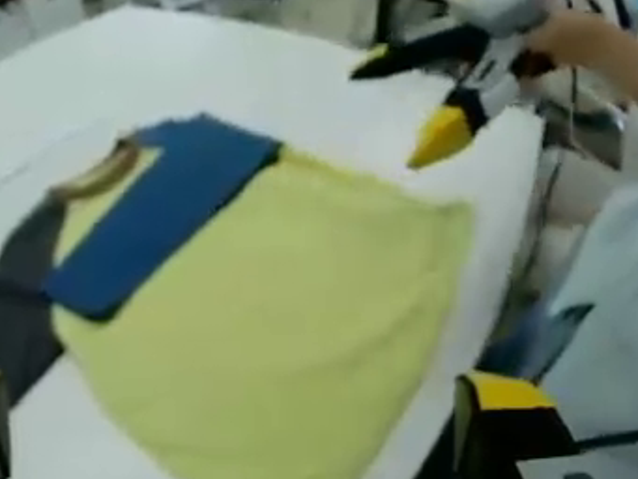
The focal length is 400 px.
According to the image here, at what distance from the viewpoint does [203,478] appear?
226mm

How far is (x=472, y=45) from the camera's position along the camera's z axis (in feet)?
0.974

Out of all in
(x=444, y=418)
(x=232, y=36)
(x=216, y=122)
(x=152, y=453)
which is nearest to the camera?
(x=152, y=453)

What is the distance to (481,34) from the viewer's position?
0.269 m

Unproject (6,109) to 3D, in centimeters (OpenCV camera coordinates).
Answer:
(-56.8, -24.0, 53.7)

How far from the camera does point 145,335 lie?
0.958 feet

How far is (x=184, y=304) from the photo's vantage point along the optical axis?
317 millimetres

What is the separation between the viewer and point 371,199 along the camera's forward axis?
0.420 meters

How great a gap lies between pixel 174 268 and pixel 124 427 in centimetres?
15.2

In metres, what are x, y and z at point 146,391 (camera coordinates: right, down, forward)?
(-0.122, 0.117, 0.261)

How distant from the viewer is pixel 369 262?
0.363m

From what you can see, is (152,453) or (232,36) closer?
(152,453)

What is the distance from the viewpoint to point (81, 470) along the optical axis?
0.691 feet

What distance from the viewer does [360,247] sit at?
1.229ft

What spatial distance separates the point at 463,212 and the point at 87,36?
3.170 feet

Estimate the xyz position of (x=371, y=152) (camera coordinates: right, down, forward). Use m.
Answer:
(0.068, -0.106, 0.486)

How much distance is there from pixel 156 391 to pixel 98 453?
67 millimetres

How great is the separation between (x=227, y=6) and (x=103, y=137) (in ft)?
11.471

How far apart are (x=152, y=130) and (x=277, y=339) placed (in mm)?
341

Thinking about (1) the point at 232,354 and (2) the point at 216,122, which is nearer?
(1) the point at 232,354

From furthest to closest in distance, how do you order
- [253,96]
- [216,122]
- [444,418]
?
[253,96] → [216,122] → [444,418]

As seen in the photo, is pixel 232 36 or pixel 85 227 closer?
pixel 85 227

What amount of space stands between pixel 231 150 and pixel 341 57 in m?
0.367
